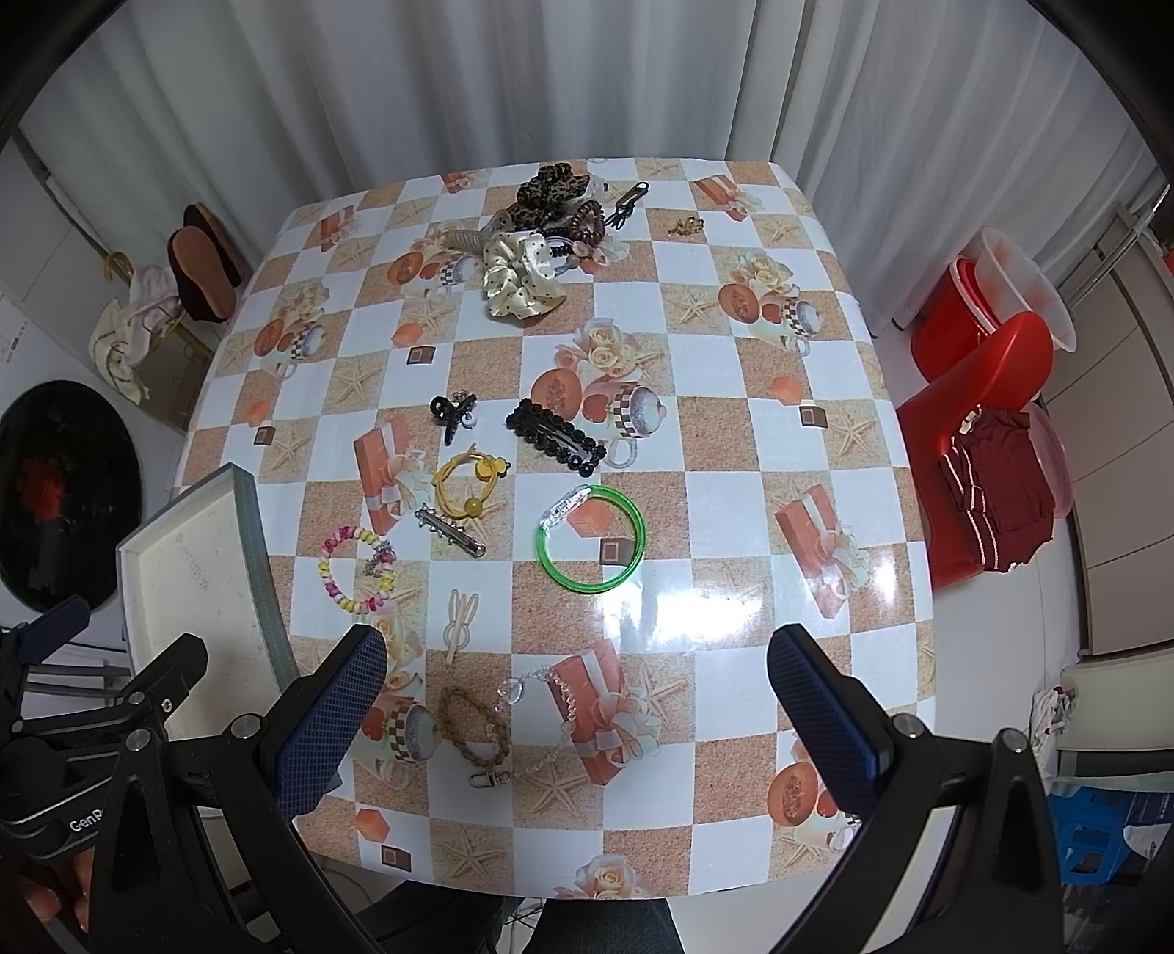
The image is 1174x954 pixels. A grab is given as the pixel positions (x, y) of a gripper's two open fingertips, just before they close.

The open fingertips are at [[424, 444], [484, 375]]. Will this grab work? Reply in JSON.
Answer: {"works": true}

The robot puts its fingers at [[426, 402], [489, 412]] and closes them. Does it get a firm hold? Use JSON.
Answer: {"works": true}

